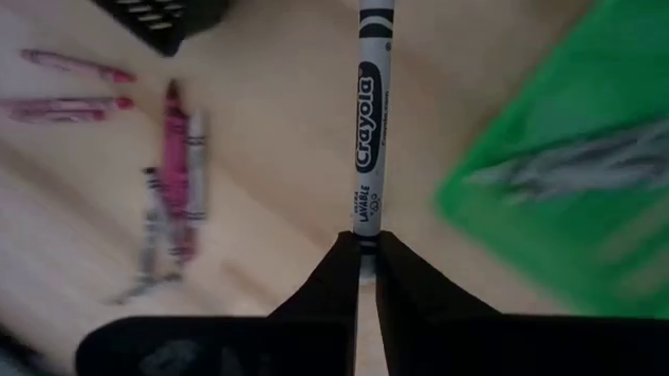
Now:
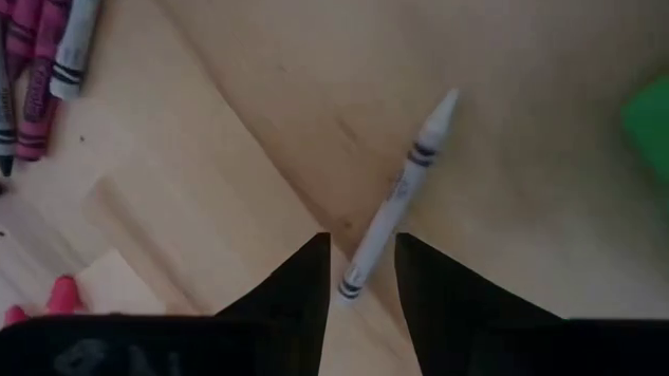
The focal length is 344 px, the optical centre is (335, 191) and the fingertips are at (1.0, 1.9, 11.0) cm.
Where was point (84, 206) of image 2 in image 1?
[220, 277]
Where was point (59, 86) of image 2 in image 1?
[193, 222]
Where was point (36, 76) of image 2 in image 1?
[184, 221]
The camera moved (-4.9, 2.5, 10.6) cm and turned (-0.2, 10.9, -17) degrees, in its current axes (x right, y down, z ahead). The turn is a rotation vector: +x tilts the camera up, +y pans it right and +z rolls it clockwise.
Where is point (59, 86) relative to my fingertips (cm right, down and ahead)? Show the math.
In image 1: (193, 222)
Lens distortion: small
Corrected for the turn = (193, 222) rotated by (0.2, -10.9, 17) degrees = (107, 166)
Shift in y = 166 - 86 = 80 px
Pixels from centre = 166 - 191 = -25 px
Depth = (focal length · move down - pixels from centre · move ahead) / shift = (344 · 2.5 - (-25) · 10.6) / 80 = (860 - (-265)) / 80 = 1125 / 80 = 14.1 cm
Right of the camera ≈ -11.5 cm
Down from the camera ≈ -4.4 cm
From the fingertips = (right, down, depth) - fingertips = (-11.5, -4.4, 14.1) - (1.0, 1.9, 11.0) = (-12.5, -6.3, 3.1) cm
Would the fingertips close on that exact spot? no
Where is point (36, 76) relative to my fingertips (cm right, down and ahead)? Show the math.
In image 1: (184, 221)
Lens distortion: small
Corrected for the turn = (184, 221) rotated by (0.2, -10.9, 17) degrees = (96, 162)
Shift in y = 162 - 76 = 86 px
Pixels from centre = 162 - 191 = -29 px
Depth = (focal length · move down - pixels from centre · move ahead) / shift = (344 · 2.5 - (-29) · 10.6) / 86 = (860 - (-307.4)) / 86 = 1167.4 / 86 = 13.6 cm
Right of the camera ≈ -12.0 cm
Down from the camera ≈ -4.6 cm
From the fingertips = (right, down, depth) - fingertips = (-12.0, -4.6, 13.6) - (1.0, 1.9, 11.0) = (-13.0, -6.5, 2.6) cm
Would the fingertips close on that exact spot? no
